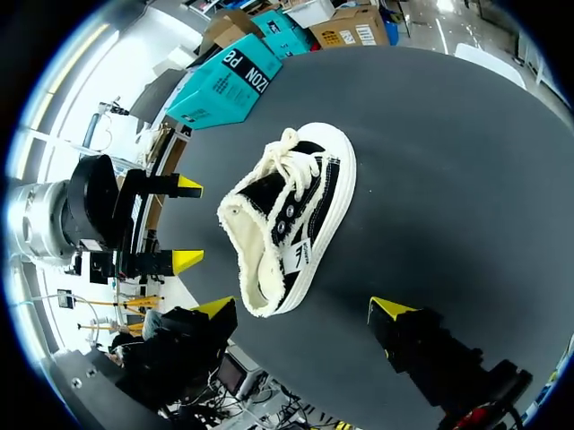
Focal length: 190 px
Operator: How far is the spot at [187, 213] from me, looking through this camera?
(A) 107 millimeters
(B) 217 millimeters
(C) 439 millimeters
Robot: (C) 439 millimeters
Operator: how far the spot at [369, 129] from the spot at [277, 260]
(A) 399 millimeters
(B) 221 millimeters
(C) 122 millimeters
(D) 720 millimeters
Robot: (B) 221 millimeters
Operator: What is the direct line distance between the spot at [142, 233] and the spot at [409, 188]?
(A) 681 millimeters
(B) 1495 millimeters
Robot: (B) 1495 millimeters
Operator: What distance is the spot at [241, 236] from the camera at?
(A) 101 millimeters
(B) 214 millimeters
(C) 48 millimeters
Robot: (B) 214 millimeters
